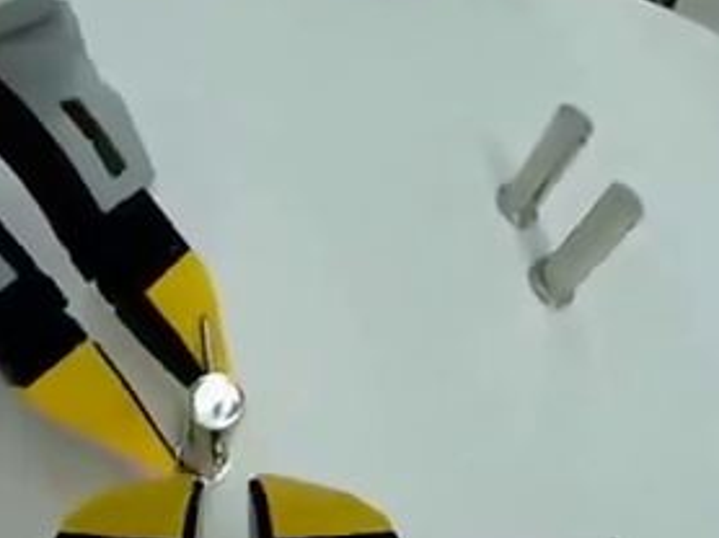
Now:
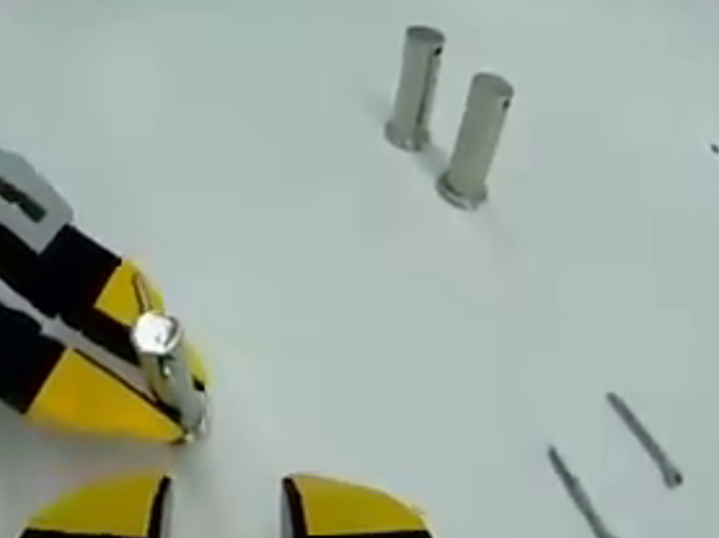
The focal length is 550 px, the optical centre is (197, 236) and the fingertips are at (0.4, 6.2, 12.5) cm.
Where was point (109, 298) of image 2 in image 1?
[164, 291]
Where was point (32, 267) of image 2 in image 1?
[89, 226]
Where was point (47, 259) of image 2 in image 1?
[110, 223]
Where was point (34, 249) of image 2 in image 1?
[100, 206]
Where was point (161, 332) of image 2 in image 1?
[224, 401]
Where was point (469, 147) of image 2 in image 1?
[577, 248]
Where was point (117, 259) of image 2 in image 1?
[185, 248]
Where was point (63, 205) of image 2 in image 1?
[146, 166]
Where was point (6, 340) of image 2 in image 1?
[23, 305]
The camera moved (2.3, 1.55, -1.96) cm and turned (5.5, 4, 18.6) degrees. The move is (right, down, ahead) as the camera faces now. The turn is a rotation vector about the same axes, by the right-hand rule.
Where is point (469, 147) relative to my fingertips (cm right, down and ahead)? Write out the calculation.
In image 1: (577, 248)
Lens distortion: too large to triangulate
Depth by eye ~ 22.6 cm
Right of the camera ~ 12.3 cm
Down from the camera ~ -4.0 cm
Offset = (right, down, depth) - fingertips = (12.3, -4.0, 22.6) - (0.4, 6.2, 12.5) = (11.9, -10.2, 10.1) cm
Would the fingertips close on that exact spot? no
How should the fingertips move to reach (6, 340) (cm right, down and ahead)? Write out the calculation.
In image 1: (23, 305)
Lens distortion: small
With the camera's turn undone = (23, 305) rotated by (-5.5, -4, -18.6) degrees = (18, 422)
Parallax in y = 422 - 340 = 82 px
Pixels from centre = 422 - 236 = 186 px
Depth = (focal length * move down - pixels from centre * move ahead) / parallax = (550 * 1.55 - 186 * (-1.96)) / 82 = (852.5 - (-364.56)) / 82 = 1217.06 / 82 = 14.8 cm
Right of the camera ~ -5.5 cm
Down from the camera ~ 3.0 cm
Offset = (right, down, depth) - fingertips = (-5.5, 3.0, 14.8) - (0.4, 6.2, 12.5) = (-5.9, -3.2, 2.3) cm
Would the fingertips close on that exact spot? no
